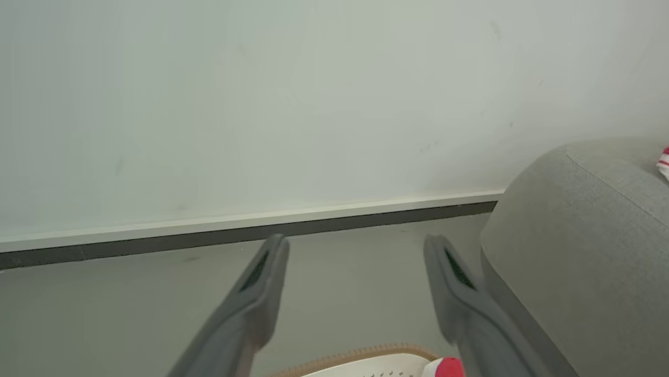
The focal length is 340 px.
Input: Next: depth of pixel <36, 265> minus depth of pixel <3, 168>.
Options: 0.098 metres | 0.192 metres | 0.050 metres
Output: 0.098 metres
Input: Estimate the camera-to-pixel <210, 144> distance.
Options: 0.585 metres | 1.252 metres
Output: 0.585 metres
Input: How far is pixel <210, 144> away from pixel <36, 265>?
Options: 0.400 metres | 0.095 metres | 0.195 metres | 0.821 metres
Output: 0.400 metres
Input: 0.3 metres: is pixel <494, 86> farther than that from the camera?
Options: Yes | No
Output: Yes
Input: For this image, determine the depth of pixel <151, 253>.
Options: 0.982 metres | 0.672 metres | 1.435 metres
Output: 0.672 metres
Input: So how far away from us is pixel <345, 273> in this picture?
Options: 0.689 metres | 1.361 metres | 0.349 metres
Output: 0.689 metres
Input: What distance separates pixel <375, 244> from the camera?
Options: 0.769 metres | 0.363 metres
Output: 0.769 metres
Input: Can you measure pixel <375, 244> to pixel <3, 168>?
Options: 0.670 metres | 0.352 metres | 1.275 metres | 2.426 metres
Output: 0.670 metres
